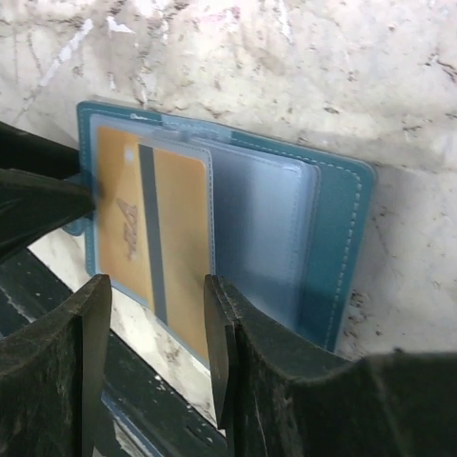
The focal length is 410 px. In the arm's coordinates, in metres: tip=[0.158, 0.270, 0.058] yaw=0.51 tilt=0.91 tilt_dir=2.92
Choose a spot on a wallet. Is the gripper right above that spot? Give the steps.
Wallet: pixel (231, 204)
Spot straight below the gripper: (197, 265)
Gap right in the image ≈ 0.009 m
Gap up in the image ≈ 0.025 m
Image right, in the arm's axes = (cos(yaw), sin(yaw)) = (cos(0.51), sin(0.51)) = (0.873, 0.488)
Image up, in the arm's axes = (-sin(yaw), cos(yaw)) = (-0.488, 0.873)
Move = gap right × image right + gap up × image up = 0.009 × (0.873, 0.488) + 0.025 × (-0.488, 0.873) = (-0.004, 0.026) m
Target = tip + move = (0.158, 0.270) + (-0.004, 0.026) = (0.154, 0.296) m
Length of the move = √((-0.004)² + 0.026²) = 0.026 m
Lined up (within 0.02 m)? 0.026 ≥ 0.02, so no
